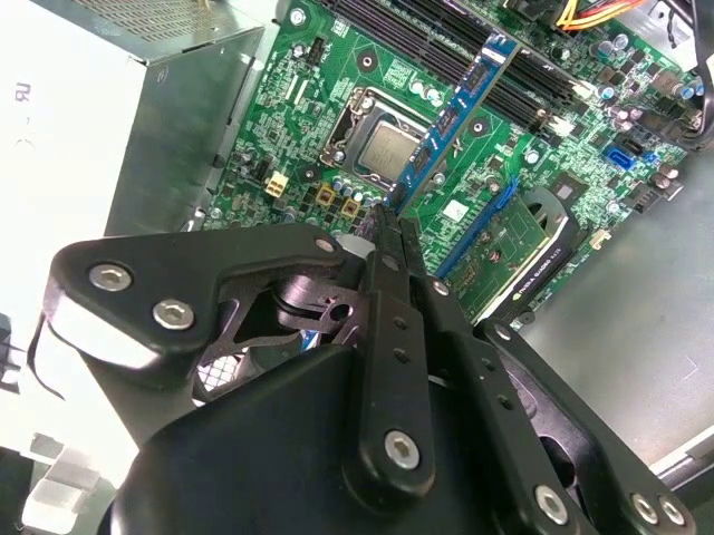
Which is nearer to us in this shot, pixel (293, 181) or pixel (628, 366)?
pixel (628, 366)
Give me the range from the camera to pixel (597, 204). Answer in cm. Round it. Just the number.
28
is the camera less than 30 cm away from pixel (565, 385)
Yes
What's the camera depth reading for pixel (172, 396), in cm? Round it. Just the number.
7
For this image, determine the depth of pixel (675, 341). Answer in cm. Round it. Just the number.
22
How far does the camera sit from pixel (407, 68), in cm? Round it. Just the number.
25
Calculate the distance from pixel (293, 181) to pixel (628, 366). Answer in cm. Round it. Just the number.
22
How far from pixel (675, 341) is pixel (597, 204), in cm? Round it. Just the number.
10
